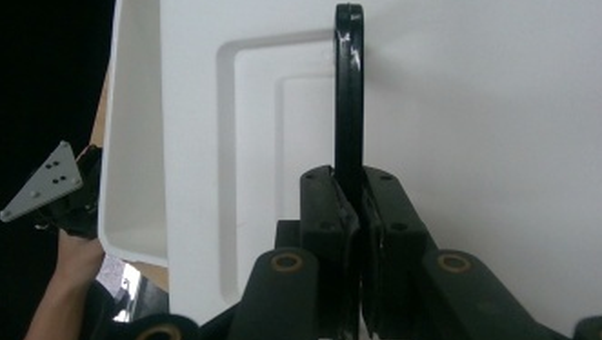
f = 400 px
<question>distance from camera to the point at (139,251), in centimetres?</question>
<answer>32 centimetres</answer>
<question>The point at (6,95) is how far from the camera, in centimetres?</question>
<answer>102 centimetres</answer>
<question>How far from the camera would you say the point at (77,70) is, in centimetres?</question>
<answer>115 centimetres</answer>
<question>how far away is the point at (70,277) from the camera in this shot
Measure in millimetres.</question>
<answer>461 millimetres</answer>
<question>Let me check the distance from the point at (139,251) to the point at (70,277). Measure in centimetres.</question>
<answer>20 centimetres</answer>
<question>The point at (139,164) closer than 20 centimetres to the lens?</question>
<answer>nope</answer>
